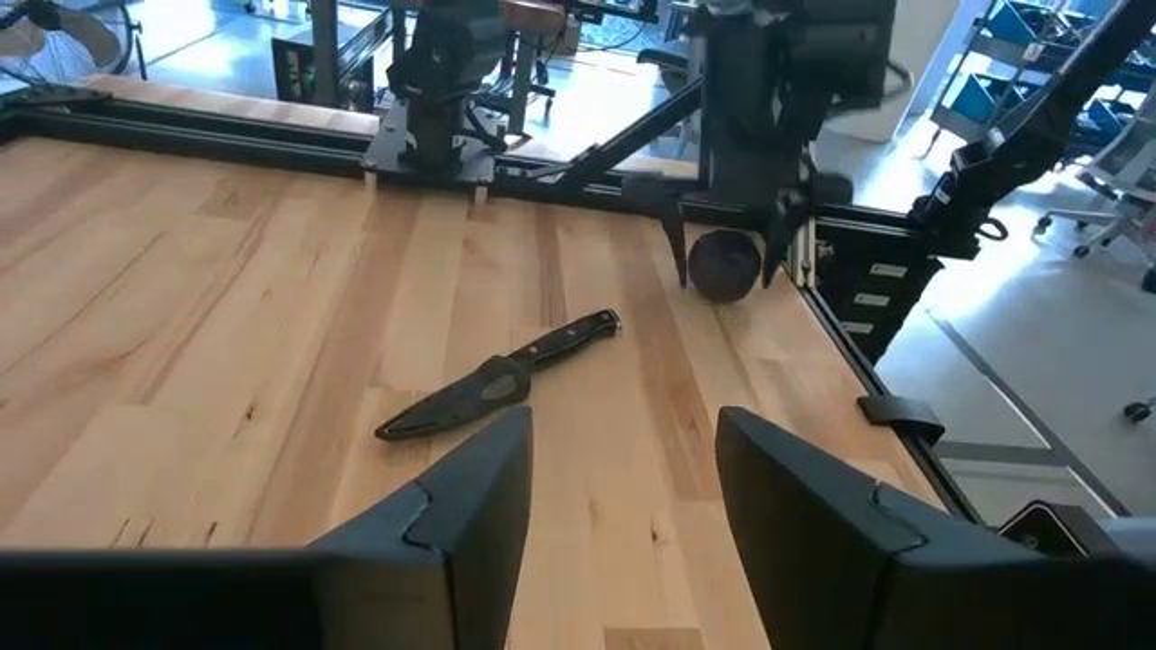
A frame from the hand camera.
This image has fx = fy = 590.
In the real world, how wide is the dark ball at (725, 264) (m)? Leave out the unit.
0.061
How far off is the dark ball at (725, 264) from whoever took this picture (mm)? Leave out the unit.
508
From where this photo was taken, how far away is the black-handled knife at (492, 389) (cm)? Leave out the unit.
37.1
